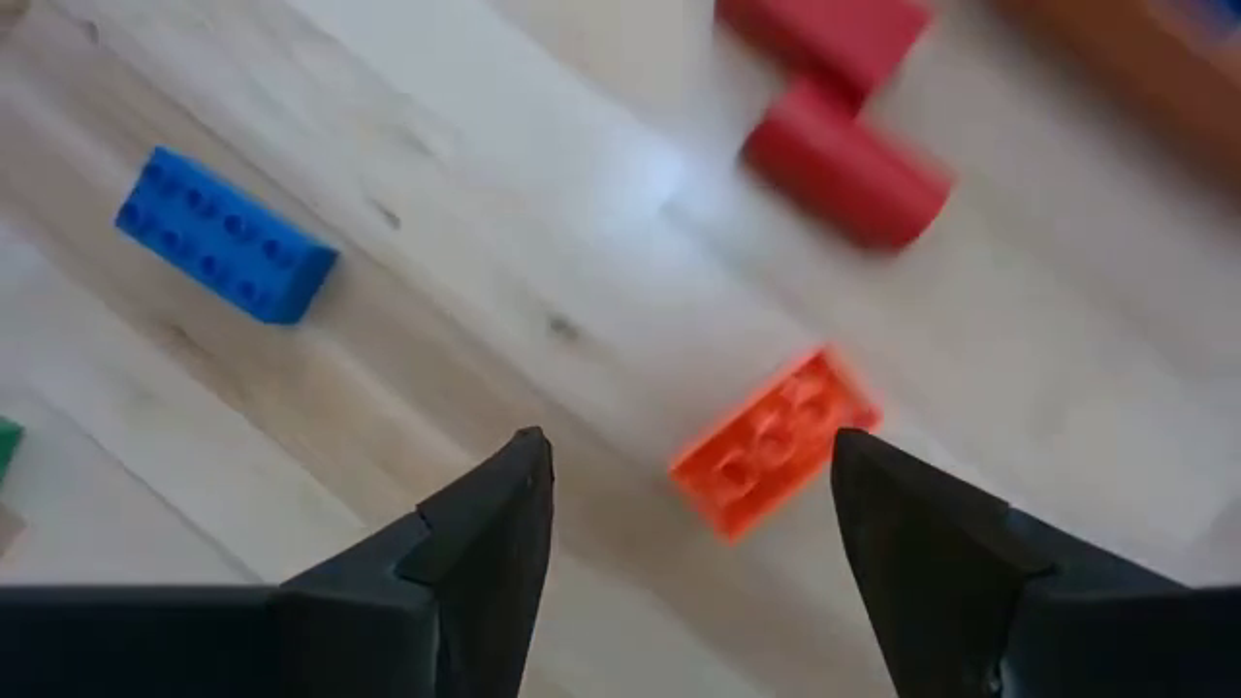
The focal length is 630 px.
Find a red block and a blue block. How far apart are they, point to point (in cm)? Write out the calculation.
Red block: pixel (850, 175), depth ~ 19.0 cm
Blue block: pixel (190, 216), depth ~ 21.1 cm
Offset across the image ~ 21.6 cm
Depth offset = 21.1 - 19.0 = 2.1 cm
Straight-line distance = sqrt(offset across the image**2 + depth offset**2) = sqrt(21.6**2 + 2.1**2) = 21.7 cm
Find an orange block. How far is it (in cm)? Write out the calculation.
Location: (761, 456)
Edge pixels: (699, 505), (855, 380)
Span in pixels = sqrt((855 - 699)**2 + (505 - 380)**2) = 200 px
Physical span ~ 6.2 cm
Depth = focal length * physical span / span in pixels = 630 * 6.2 / 200 = 19.5 cm
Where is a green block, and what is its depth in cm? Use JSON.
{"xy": [10, 429], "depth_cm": 23.5}
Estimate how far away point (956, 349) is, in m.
0.213
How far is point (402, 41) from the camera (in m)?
0.224
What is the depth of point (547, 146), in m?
0.221
